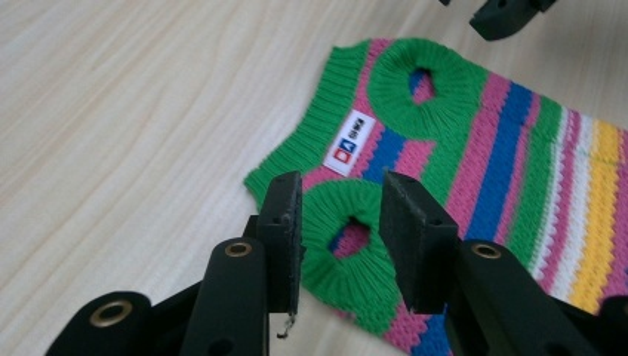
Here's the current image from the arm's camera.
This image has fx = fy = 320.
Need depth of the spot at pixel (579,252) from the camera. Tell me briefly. Seen from the camera, the spot at pixel (579,252) lies at a depth of 15.5 centimetres.
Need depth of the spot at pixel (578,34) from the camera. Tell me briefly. Seen from the camera, the spot at pixel (578,34) lies at a depth of 21.9 centimetres.
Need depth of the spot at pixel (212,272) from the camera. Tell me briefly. Seen from the camera, the spot at pixel (212,272) lies at a depth of 6.4 centimetres.
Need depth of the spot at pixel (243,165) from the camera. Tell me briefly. Seen from the camera, the spot at pixel (243,165) lies at a depth of 17.6 centimetres.
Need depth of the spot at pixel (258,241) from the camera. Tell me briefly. Seen from the camera, the spot at pixel (258,241) lies at a depth of 7.5 centimetres.
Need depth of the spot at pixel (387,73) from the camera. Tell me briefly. Seen from the camera, the spot at pixel (387,73) lies at a depth of 19.2 centimetres.
